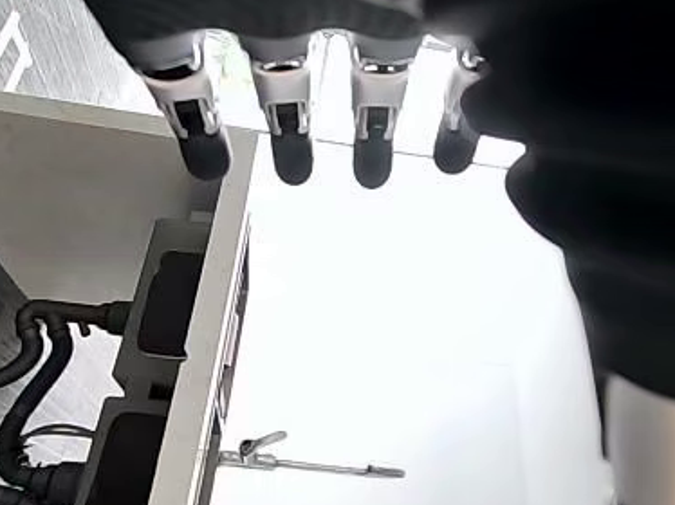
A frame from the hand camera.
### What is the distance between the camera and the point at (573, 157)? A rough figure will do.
The depth of the point at (573, 157) is 3 inches.

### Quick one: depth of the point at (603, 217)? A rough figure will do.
From where the picture was taken, the point at (603, 217) is about 3 inches away.

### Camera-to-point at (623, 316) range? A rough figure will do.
The distance between the camera and the point at (623, 316) comes out to 3 inches.

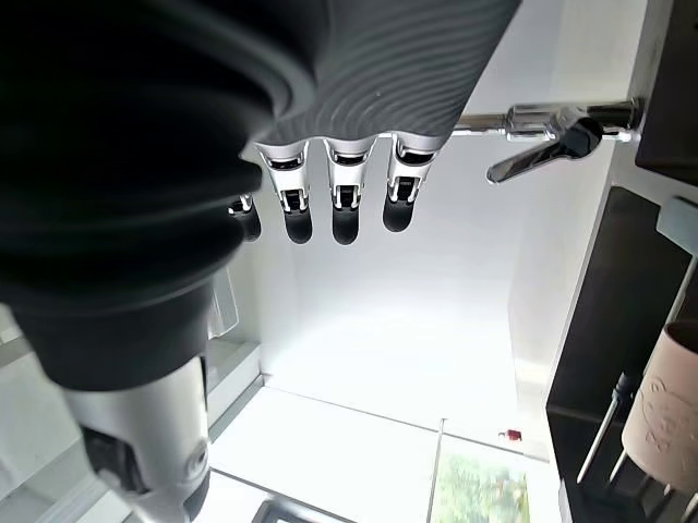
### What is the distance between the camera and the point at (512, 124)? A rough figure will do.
The depth of the point at (512, 124) is 18 inches.

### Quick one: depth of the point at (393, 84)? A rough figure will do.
From where the picture was taken, the point at (393, 84) is about 3 inches away.

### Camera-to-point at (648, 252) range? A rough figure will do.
The distance between the camera and the point at (648, 252) comes out to 18 inches.

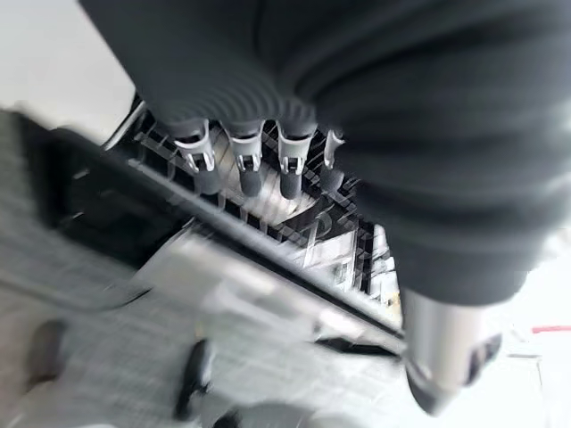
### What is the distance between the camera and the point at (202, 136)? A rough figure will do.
The depth of the point at (202, 136) is 5 inches.

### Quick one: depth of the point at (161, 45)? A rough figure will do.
From where the picture was taken, the point at (161, 45) is about 3 inches away.

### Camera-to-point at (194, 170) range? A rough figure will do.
The distance between the camera and the point at (194, 170) comes out to 6 inches.

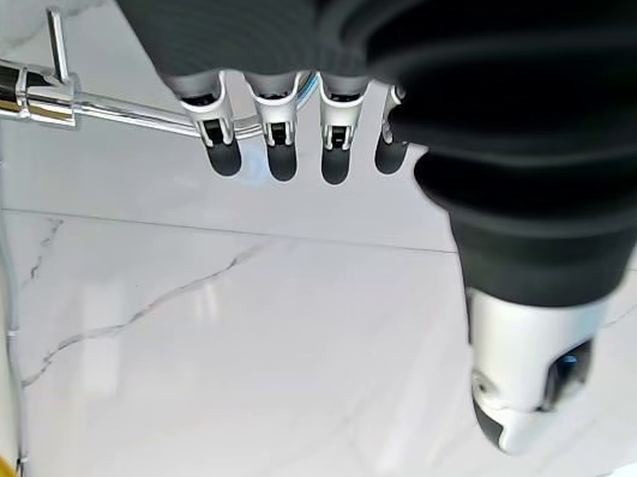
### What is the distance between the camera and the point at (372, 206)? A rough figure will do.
The depth of the point at (372, 206) is 23 inches.

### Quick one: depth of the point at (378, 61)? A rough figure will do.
From where the picture was taken, the point at (378, 61) is about 3 inches away.

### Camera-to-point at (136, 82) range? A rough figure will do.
The distance between the camera and the point at (136, 82) comes out to 17 inches.

